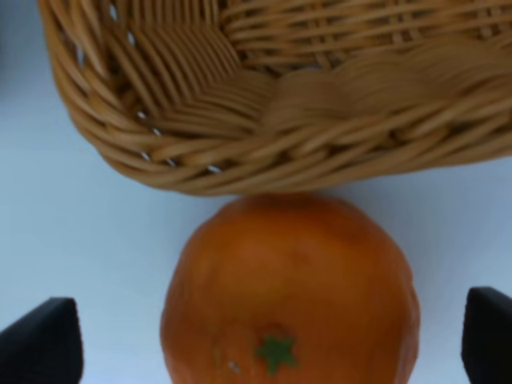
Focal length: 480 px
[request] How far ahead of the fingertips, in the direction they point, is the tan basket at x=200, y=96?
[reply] 1.1 in.
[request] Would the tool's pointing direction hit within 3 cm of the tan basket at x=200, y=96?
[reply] Nope.
